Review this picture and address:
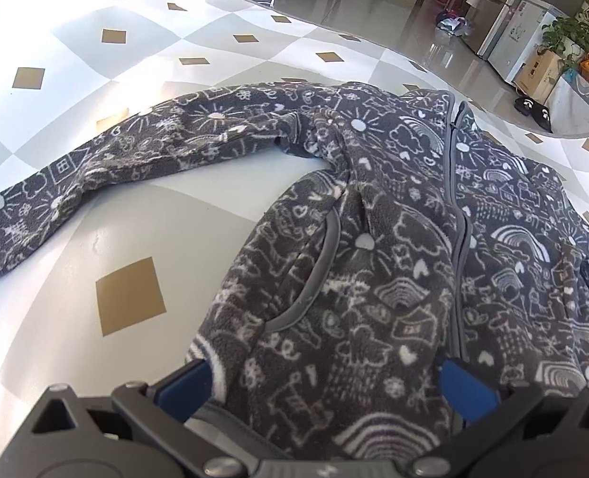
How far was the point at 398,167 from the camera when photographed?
0.30 metres

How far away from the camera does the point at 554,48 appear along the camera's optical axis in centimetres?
153.9

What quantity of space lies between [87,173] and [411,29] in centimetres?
306.8

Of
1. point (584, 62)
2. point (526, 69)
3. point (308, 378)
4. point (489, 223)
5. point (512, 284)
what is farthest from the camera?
point (526, 69)

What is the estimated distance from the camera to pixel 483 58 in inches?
94.34

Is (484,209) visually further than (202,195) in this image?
Yes

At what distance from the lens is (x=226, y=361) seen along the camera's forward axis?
16.8 centimetres

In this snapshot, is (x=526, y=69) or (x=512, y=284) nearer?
(x=512, y=284)

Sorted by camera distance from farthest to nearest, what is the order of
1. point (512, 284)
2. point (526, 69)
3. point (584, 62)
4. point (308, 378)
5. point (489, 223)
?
point (526, 69) → point (584, 62) → point (489, 223) → point (512, 284) → point (308, 378)

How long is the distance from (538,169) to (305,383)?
1.502 feet

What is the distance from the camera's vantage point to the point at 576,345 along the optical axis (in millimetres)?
231

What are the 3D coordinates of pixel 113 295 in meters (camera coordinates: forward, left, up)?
(0.209, 0.119, -0.033)

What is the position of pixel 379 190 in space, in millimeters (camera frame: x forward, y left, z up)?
(255, -61, 36)

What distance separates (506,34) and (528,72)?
22.83 inches

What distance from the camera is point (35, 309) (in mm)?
198

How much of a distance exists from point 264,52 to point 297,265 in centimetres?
49.4

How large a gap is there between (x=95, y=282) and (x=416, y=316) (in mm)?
213

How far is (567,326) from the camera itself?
0.796 feet

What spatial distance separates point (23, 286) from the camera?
209mm

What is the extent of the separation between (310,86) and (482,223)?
236 millimetres

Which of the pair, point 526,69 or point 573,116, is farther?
point 526,69

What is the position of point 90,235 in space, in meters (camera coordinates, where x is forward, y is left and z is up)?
(0.240, 0.156, 0.007)

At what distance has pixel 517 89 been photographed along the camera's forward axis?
76.52 inches
